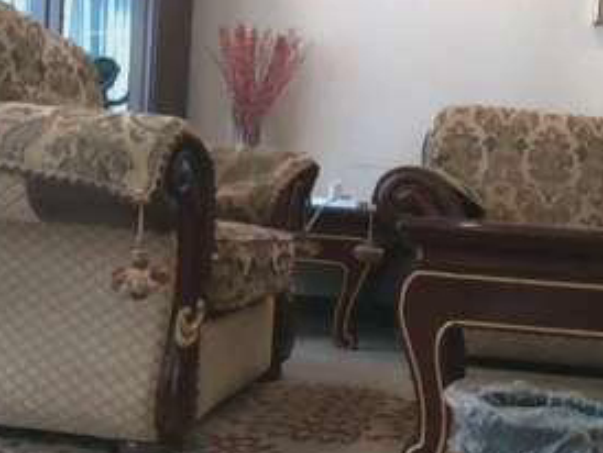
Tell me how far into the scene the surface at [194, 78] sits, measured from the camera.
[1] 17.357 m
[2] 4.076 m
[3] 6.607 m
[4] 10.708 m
[2]
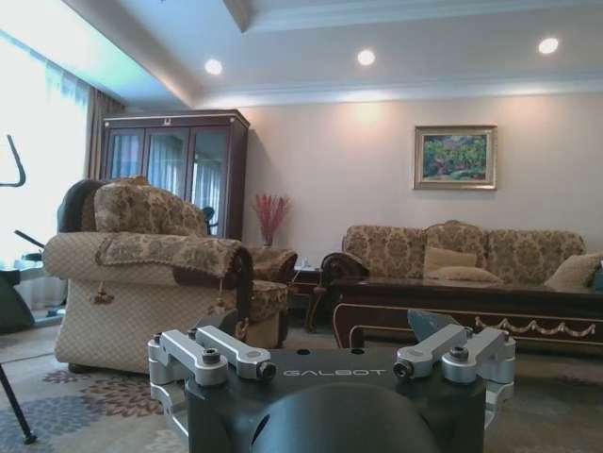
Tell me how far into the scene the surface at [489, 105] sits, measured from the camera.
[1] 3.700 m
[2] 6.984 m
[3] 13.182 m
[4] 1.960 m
[1]
